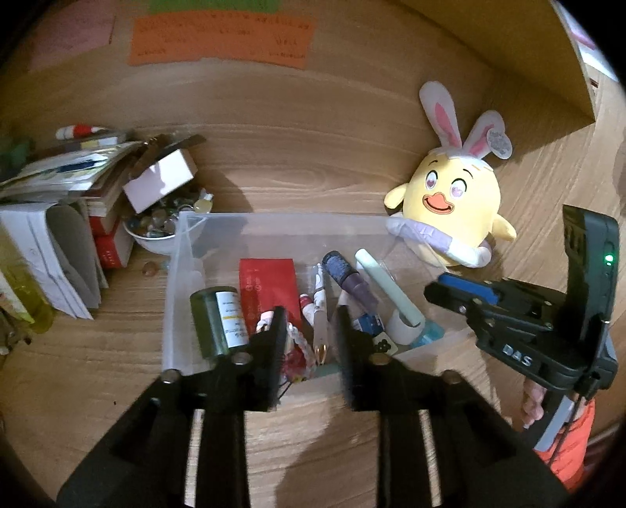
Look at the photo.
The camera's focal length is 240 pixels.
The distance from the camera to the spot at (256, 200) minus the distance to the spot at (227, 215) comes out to 5 in.
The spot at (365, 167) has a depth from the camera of 14 in.
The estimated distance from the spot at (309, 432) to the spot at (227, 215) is 8 in.
